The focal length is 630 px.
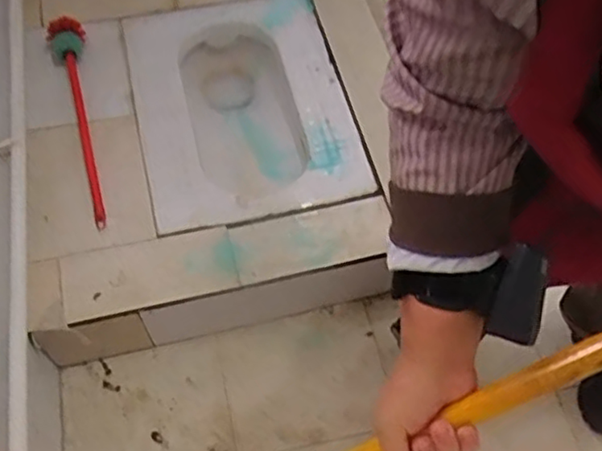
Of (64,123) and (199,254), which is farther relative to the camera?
(64,123)

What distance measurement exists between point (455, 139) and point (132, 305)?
76.8cm

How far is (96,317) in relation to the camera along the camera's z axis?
1.049 m

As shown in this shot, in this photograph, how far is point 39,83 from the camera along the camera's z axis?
4.089 feet

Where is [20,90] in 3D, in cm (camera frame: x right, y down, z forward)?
(-56.0, -27.0, 125.1)

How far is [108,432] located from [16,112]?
0.663m

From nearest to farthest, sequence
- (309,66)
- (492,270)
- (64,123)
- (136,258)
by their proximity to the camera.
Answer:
(492,270) → (136,258) → (64,123) → (309,66)

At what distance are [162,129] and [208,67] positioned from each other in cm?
21.1

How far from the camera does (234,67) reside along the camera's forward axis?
1.477m

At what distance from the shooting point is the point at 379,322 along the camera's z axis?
122.2 centimetres

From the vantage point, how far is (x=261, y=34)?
151.2cm

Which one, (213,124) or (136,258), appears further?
(213,124)

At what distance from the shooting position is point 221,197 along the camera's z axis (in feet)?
4.259

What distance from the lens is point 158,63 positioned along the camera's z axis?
1406mm

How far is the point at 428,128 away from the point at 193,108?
1.058 meters

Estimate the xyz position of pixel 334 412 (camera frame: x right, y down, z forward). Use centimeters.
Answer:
(6.1, 34.0, 112.5)

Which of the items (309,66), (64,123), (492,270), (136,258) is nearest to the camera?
(492,270)

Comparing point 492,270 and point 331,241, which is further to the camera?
point 331,241

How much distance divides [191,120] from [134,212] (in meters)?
0.289

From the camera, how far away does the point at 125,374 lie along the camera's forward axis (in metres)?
1.159

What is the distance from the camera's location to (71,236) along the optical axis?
112.5 cm

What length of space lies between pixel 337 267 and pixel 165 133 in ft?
1.618

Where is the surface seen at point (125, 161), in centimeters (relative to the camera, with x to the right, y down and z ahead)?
(-35.2, -12.7, 125.7)
